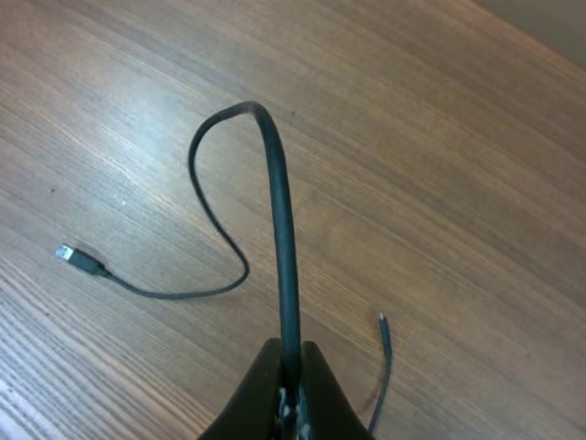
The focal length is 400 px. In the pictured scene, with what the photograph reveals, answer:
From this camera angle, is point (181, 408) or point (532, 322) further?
point (532, 322)

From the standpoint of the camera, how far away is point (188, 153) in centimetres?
39.4

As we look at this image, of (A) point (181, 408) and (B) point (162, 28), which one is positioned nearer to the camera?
(A) point (181, 408)

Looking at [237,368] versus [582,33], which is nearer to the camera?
[237,368]

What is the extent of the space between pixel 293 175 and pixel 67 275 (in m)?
0.234

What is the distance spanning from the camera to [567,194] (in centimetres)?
40.2

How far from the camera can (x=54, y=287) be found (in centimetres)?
36.8

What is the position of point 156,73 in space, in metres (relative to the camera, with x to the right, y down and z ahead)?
(-0.141, -0.151, 0.411)

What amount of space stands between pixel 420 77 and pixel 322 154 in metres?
0.138

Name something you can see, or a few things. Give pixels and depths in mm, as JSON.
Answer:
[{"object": "small plug", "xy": [82, 259], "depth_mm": 367}]

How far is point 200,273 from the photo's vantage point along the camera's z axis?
37.5cm

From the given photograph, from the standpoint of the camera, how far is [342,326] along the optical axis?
0.371 m

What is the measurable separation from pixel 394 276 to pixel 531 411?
175 mm

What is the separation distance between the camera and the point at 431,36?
43.0 centimetres

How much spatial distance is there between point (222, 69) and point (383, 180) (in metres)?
0.203

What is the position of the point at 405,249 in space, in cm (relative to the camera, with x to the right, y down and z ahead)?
(11.0, 2.9, 38.6)

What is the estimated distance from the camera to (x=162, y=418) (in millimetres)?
351

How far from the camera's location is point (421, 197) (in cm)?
39.6
